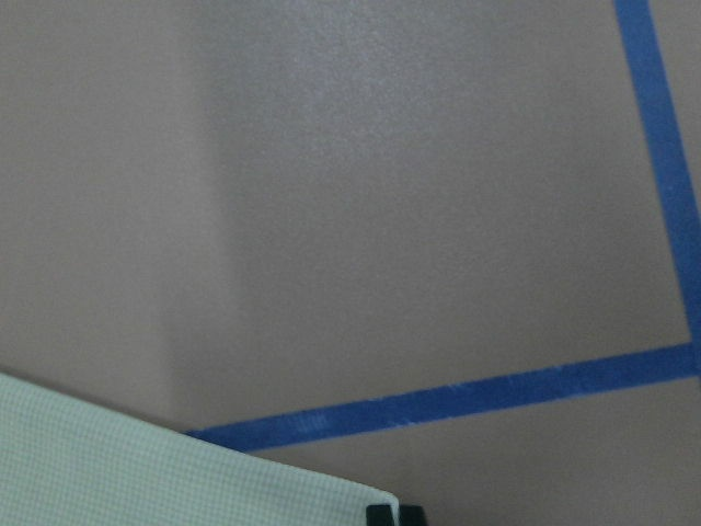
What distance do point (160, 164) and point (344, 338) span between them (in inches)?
3.32

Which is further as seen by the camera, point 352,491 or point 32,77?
point 32,77

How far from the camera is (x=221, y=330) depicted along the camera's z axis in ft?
0.542

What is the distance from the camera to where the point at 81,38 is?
174 millimetres

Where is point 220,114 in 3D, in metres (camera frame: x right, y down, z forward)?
(-0.044, -0.049, 0.168)

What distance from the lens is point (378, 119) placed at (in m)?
0.163

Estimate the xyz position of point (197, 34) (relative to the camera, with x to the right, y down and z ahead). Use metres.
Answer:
(-0.052, -0.076, 0.170)

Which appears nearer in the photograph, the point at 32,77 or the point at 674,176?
the point at 674,176

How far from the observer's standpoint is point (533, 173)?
0.157 m

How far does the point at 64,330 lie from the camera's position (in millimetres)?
171

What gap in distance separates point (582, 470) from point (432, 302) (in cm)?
6.7

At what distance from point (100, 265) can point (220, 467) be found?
7.8 cm

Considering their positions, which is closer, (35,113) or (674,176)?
(674,176)

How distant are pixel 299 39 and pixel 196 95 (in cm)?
3.9

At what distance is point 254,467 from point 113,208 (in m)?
0.097

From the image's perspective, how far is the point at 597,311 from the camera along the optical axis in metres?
0.153

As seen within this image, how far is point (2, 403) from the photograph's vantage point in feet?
0.554

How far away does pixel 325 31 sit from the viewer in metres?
0.166

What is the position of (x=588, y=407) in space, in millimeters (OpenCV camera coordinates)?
(71, 44, 152)

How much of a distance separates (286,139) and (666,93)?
0.118 meters

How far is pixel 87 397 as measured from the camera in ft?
0.555
